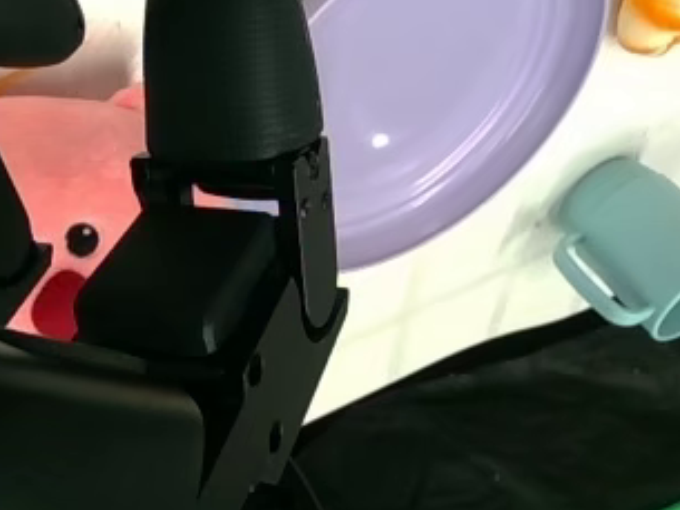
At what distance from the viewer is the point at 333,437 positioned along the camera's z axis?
977mm

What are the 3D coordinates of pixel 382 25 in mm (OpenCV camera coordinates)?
(18, -98, 375)

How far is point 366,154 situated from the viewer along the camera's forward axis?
17.09 inches

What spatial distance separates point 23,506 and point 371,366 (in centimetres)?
56.3

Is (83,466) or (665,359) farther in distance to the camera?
(665,359)

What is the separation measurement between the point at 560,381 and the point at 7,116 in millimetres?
836

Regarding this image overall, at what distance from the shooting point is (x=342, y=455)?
3.169 feet

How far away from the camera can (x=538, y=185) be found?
55.9cm

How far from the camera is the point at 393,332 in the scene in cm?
60.7

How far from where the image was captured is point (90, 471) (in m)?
0.077

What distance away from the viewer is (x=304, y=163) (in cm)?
12.7

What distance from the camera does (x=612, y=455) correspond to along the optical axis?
995 millimetres

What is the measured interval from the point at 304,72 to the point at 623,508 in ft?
3.074

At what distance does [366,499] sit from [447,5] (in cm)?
66.0

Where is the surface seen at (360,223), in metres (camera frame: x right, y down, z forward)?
(0.010, -0.017, 0.467)

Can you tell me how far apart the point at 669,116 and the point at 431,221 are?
0.680ft

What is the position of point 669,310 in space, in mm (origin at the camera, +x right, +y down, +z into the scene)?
(189, 32, 539)

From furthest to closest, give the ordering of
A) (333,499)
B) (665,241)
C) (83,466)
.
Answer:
(333,499) → (665,241) → (83,466)

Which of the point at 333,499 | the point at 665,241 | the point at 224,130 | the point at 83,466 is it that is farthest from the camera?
the point at 333,499

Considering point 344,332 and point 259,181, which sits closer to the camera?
point 259,181

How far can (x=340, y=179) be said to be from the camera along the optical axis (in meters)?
0.436

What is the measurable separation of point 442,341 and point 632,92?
0.221 meters

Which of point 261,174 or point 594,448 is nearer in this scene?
point 261,174
